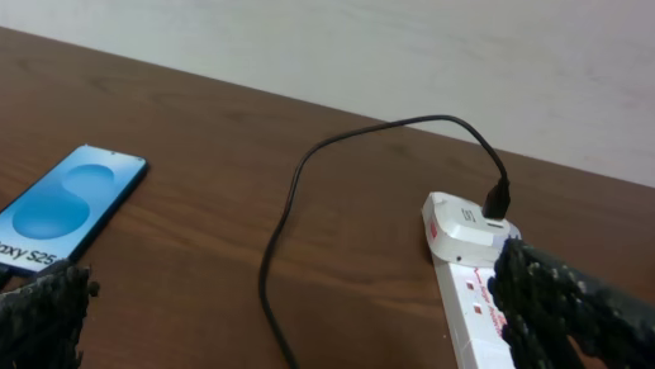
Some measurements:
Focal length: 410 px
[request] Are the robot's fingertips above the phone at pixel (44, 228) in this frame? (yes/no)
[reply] No
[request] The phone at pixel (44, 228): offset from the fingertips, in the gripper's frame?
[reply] Left 17.9 centimetres; down 12.2 centimetres; forward 18.4 centimetres
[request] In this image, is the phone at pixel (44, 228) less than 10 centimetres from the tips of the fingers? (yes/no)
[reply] No
